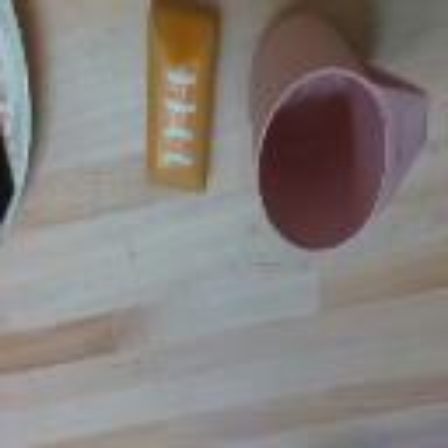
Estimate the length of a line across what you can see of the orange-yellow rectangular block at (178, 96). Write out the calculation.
Real size ≈ 4.3 cm
Edges: (148, 96), (211, 96)
Apparent size = 211 − 148 = 63 px
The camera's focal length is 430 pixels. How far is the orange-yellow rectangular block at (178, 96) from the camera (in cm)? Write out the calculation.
Distance = focal length × real size / apparent size = 430 × 4.3 / 63 = 29.3 cm
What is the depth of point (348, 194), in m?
0.270
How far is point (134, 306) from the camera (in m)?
0.379
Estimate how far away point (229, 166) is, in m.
0.341
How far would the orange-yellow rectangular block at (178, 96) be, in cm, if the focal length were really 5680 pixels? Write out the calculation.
Distance = focal length × real size / apparent size = 5680 × 4.3 / 63 = 387.7 cm
